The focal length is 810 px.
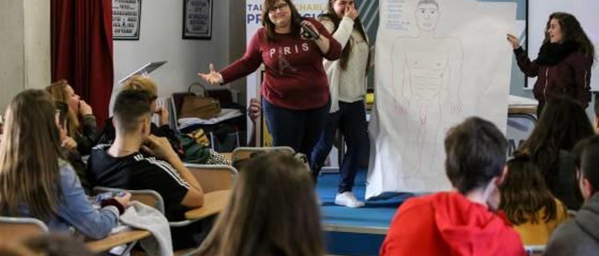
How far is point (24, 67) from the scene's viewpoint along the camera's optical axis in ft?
17.7

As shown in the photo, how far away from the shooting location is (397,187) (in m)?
5.20

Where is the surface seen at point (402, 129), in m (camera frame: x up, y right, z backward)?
(-0.01, 0.65, -5.17)

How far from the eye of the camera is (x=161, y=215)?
3031mm

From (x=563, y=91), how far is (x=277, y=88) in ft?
6.53

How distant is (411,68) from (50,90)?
2155 mm

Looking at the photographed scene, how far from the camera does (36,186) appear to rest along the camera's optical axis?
272 cm

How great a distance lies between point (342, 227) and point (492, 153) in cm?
276

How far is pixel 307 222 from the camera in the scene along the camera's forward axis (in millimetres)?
1584

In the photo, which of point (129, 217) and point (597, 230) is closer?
point (597, 230)

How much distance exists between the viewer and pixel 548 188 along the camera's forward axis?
3.13m

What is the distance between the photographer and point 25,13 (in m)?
5.35

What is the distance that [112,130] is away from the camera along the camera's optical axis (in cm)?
402

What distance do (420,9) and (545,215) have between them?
2.47 metres

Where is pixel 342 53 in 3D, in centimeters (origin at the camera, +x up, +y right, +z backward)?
(48, 28, -528)

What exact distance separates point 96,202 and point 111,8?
322 centimetres

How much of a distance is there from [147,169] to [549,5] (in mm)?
4887

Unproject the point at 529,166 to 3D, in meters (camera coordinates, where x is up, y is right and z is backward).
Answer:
(-0.13, 0.80, -2.83)

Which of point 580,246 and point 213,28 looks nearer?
point 580,246

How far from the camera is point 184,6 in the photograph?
313 inches

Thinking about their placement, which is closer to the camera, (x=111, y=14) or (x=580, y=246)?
(x=580, y=246)

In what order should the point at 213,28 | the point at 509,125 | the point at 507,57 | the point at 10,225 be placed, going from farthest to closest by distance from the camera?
the point at 213,28, the point at 509,125, the point at 507,57, the point at 10,225

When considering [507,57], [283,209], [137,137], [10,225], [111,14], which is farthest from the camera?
[111,14]
